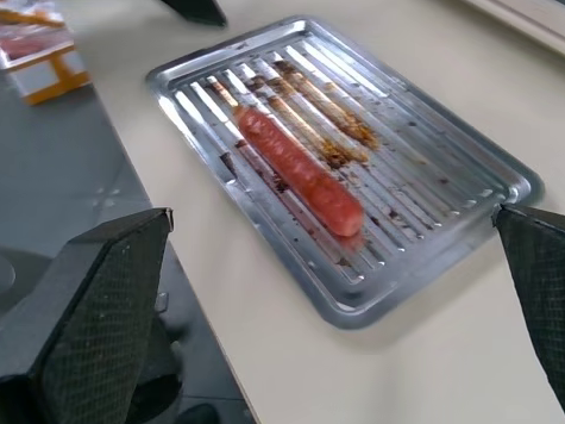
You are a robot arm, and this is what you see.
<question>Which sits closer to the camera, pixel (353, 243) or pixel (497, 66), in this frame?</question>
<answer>Pixel (353, 243)</answer>
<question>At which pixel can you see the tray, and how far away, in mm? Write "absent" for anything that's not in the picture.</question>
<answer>(345, 161), 280 mm</answer>
